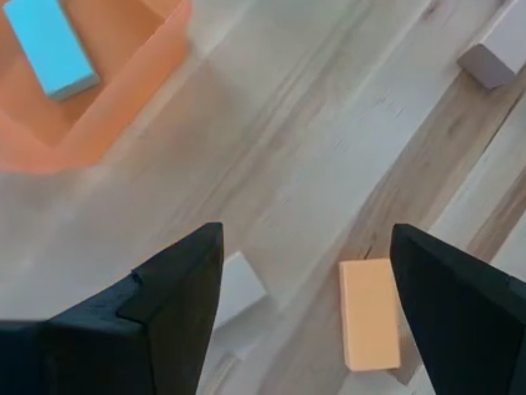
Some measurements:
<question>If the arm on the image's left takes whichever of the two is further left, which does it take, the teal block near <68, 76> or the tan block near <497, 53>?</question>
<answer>The teal block</answer>
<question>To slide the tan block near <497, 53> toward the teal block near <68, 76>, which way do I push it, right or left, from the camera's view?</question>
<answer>Left</answer>
